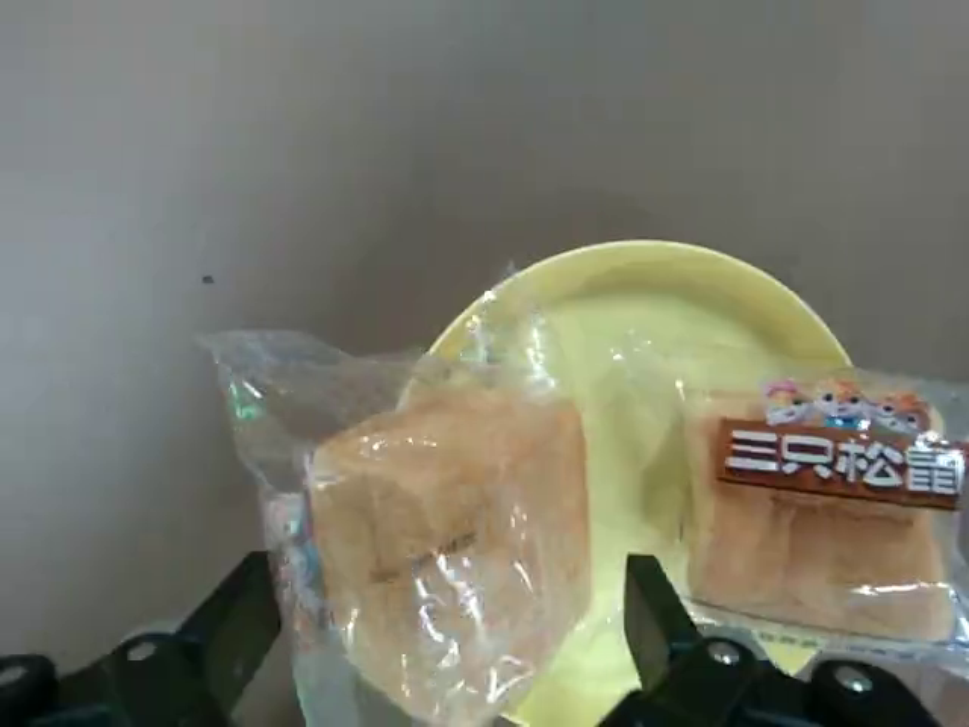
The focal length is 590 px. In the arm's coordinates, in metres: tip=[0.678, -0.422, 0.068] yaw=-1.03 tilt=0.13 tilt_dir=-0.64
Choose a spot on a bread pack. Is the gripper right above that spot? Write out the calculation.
Bread pack: at (448, 500)
Going straight down, the gripper lands at: (456, 562)
Offset right in the image: about -0.002 m
Offset up in the image: about 0.021 m
Image right, in the arm's axes = (cos(yaw), sin(yaw)) = (cos(-1.03), sin(-1.03)) = (0.515, -0.857)
Image up, in the arm's axes = (-sin(yaw), cos(yaw)) = (0.857, 0.515)
Move = offset right * image right + offset up * image up = -0.002 * (0.515, -0.857) + 0.021 * (0.857, 0.515) = (0.017, 0.013) m
Target = tip + move = (0.678, -0.422) + (0.017, 0.013) = (0.695, -0.409) m
Distance to move = sqrt(0.017^2 + 0.013^2) = 0.021 m
Lined up (within 0.02 m)? 0.021 >= 0.02, so no
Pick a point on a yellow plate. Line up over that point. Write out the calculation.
Yellow plate: at (610, 294)
Going straight down, the gripper lands at: (456, 562)
Offset right in the image: about 0.060 m
Offset up in the image: about 0.073 m
Image right, in the arm's axes = (cos(yaw), sin(yaw)) = (cos(-1.03), sin(-1.03)) = (0.515, -0.857)
Image up, in the arm's axes = (-sin(yaw), cos(yaw)) = (0.857, 0.515)
Move = offset right * image right + offset up * image up = 0.060 * (0.515, -0.857) + 0.073 * (0.857, 0.515) = (0.093, -0.014) m
Target = tip + move = (0.678, -0.422) + (0.093, -0.014) = (0.771, -0.436) m
Distance to move = sqrt(0.093^2 + (-0.014)^2) = 0.094 m
Lined up before moving (within 0.02 m)? 0.094 >= 0.02, so no
